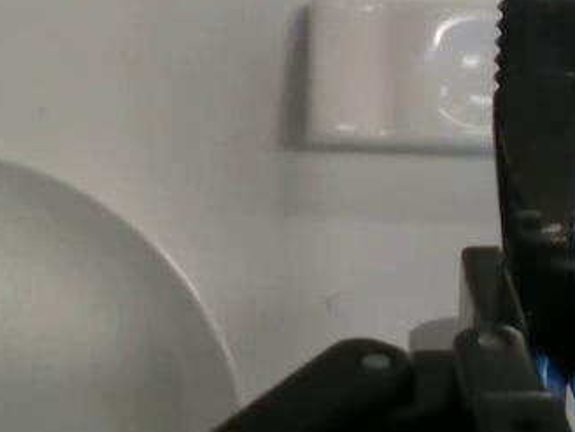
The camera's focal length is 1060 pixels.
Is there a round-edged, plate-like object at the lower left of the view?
Yes, part of one is visible there.
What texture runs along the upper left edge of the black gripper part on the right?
Small jagged teeth or ridges
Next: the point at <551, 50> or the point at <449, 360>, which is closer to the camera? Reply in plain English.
The nearer one is the point at <449, 360>.
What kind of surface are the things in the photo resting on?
They are resting on a plain, smooth, whitish surface.
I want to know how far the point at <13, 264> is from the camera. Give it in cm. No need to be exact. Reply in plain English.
Roughly 32 centimeters from the viewpoint.
